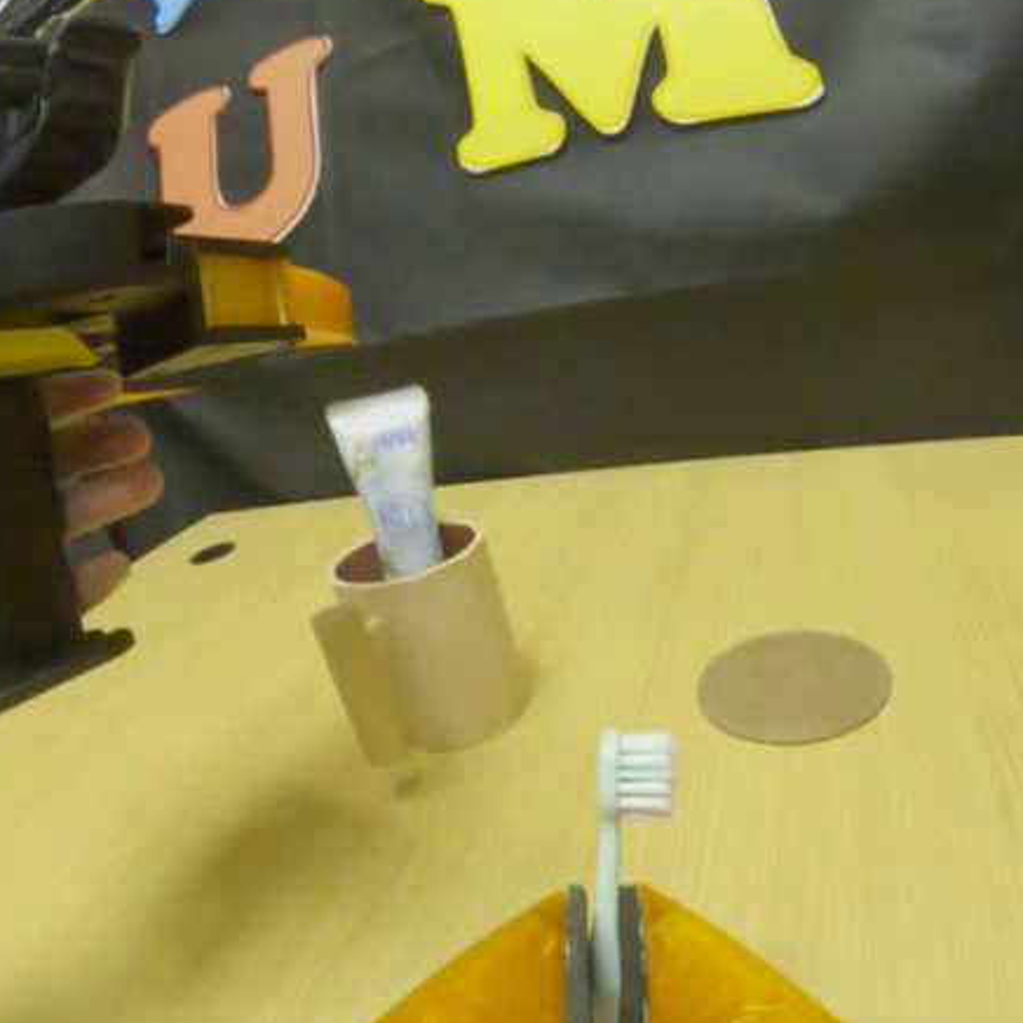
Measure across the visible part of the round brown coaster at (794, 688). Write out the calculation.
Actual span ~ 9.2 cm
Edges: (698, 687), (890, 687)
Span in the image = 890 - 698 = 192 px
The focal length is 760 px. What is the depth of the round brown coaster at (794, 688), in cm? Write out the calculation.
Distance = focal length * actual span / span in the image = 760 * 9.2 / 192 = 36.4 cm
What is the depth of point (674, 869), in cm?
25.2
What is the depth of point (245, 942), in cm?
23.8
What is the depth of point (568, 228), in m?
0.651
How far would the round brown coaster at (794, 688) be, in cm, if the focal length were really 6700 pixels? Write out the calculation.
Distance = focal length * actual span / span in the image = 6700 * 9.2 / 192 = 321.0 cm
